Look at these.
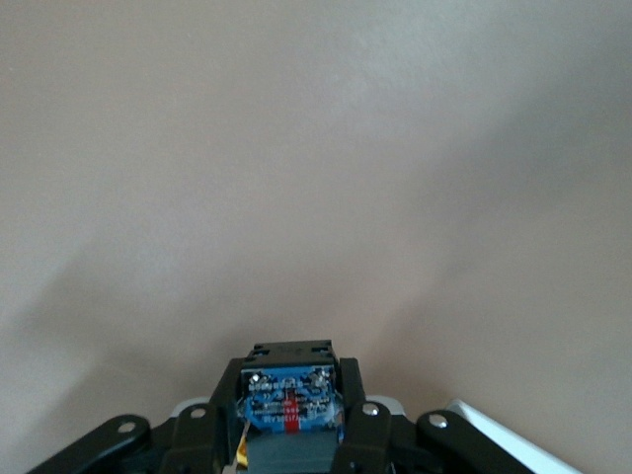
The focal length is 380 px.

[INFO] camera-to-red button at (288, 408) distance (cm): 13.4
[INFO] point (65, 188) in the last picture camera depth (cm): 34.6
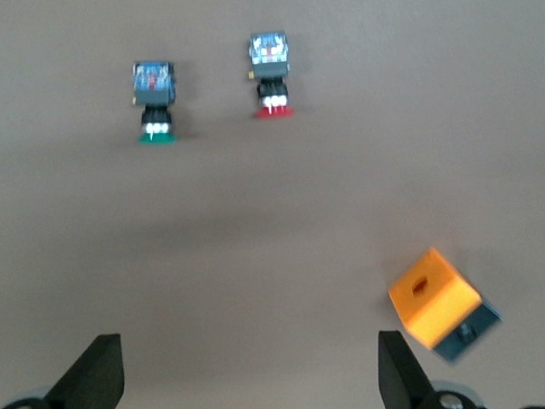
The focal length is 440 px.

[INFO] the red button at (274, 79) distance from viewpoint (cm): 41.4
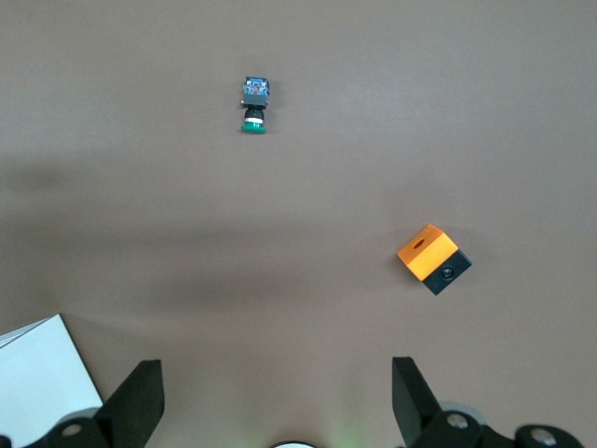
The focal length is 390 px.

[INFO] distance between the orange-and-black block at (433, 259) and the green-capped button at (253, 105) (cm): 34.8
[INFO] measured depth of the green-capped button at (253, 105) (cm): 58.5
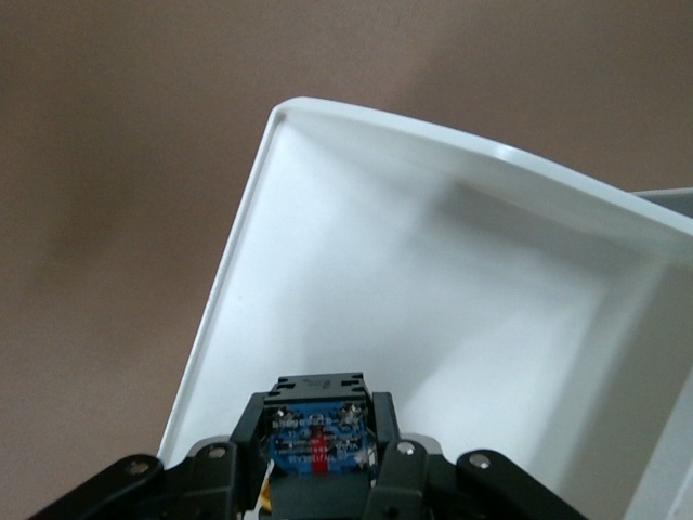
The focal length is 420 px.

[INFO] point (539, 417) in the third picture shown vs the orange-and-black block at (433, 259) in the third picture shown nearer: orange-and-black block at (433, 259) in the third picture shown
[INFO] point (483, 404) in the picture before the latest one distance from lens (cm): 67.8
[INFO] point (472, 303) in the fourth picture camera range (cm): 18.2
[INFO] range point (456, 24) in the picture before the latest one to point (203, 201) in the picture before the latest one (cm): 47.2
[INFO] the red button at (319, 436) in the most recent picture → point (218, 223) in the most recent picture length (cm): 21.8
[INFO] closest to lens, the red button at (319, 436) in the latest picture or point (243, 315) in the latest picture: red button at (319, 436) in the latest picture
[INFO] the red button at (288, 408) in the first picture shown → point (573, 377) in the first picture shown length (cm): 34.2
